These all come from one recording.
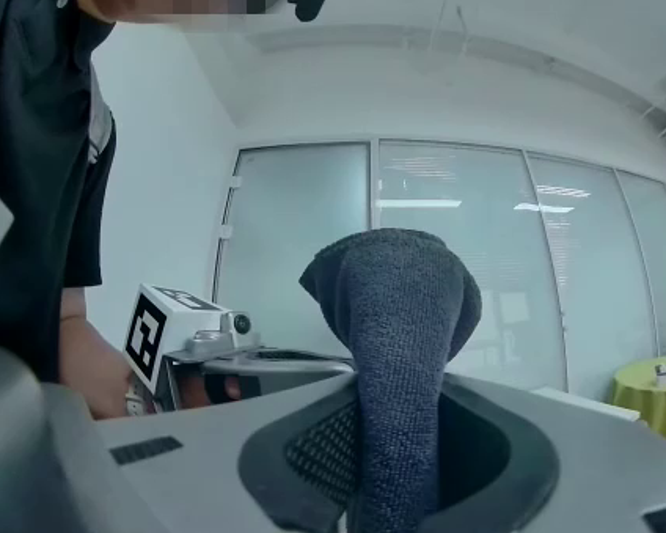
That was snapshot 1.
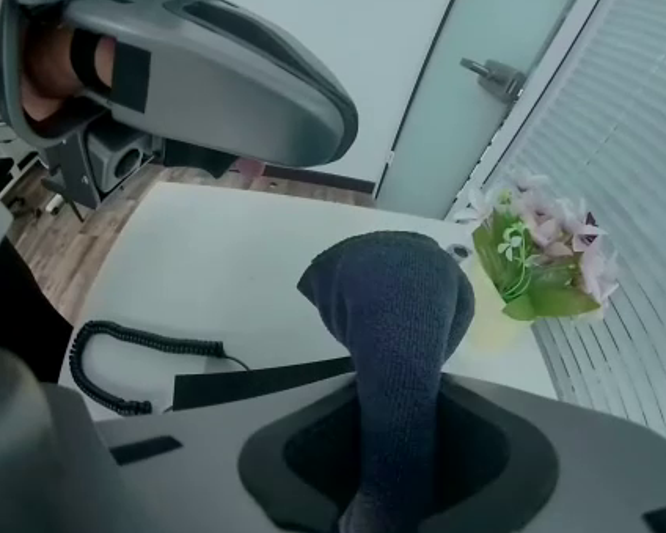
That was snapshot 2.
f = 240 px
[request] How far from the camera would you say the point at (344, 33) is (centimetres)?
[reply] 86 cm from the camera.
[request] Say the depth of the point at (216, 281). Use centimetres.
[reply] About 27 cm from the camera.
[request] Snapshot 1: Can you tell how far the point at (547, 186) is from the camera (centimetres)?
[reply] Maybe 113 cm.
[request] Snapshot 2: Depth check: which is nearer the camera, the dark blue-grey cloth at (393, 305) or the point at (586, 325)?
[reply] The dark blue-grey cloth at (393, 305) is the nearer one.
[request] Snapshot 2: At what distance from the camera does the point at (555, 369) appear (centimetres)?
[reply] 24 cm from the camera.
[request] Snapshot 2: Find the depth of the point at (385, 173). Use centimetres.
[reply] It's 144 cm away.
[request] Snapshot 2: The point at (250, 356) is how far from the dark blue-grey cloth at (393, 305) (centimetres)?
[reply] They're about 19 cm apart.
